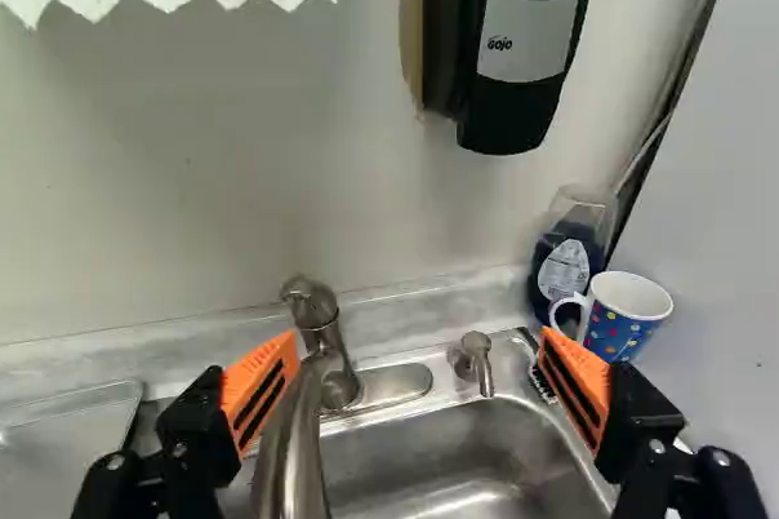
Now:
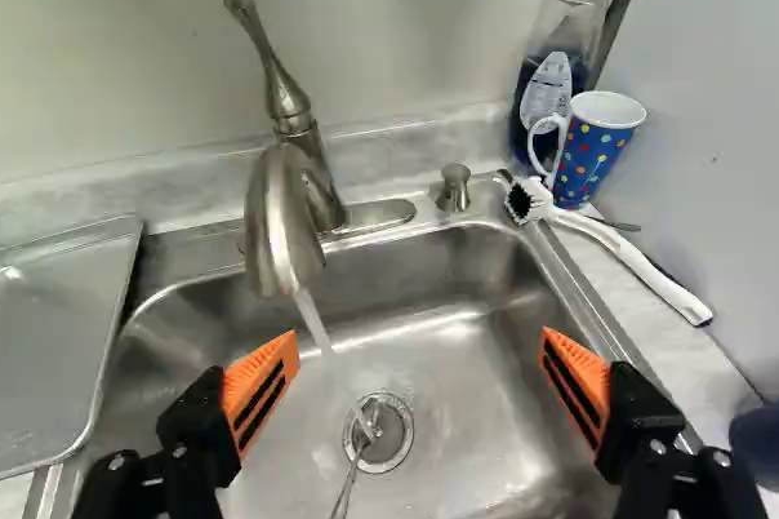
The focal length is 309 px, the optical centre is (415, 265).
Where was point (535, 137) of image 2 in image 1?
[556, 308]
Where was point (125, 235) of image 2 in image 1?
[124, 401]
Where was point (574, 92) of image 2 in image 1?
[592, 272]
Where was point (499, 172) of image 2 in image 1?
[519, 331]
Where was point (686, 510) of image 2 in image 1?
on the gripper
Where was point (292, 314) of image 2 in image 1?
hidden
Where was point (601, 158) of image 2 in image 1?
[631, 342]
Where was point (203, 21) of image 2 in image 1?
[239, 216]
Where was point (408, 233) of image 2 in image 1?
[425, 408]
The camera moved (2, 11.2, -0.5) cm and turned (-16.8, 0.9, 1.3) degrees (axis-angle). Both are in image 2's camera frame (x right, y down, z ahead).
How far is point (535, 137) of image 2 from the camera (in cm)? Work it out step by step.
Match in image 1: (556, 308)
Lens distortion: small
With the camera's turn undone = (556, 308) rotated by (16.8, -0.9, -1.3) degrees = (551, 214)
Shift in y = 214 - 137 = 77 px
Pixels from centre = 214 - 265 = -51 px
Depth = (focal length * move down - pixels from centre * move ahead) / shift = (309 * 11.2 - (-51) * (-0.5)) / 77 = (3460.8 - 25.5) / 77 = 3435.3 / 77 = 44.6 cm
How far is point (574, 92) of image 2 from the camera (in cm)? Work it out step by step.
Match in image 1: (592, 272)
Lens distortion: small
With the camera's turn undone = (592, 272) rotated by (16.8, -0.9, -1.3) degrees = (591, 175)
Shift in y = 175 - 92 = 83 px
Pixels from centre = 175 - 265 = -90 px
Depth = (focal length * move down - pixels from centre * move ahead) / shift = (309 * 11.2 - (-90) * (-0.5)) / 83 = (3460.8 - 45) / 83 = 3415.8 / 83 = 41.2 cm
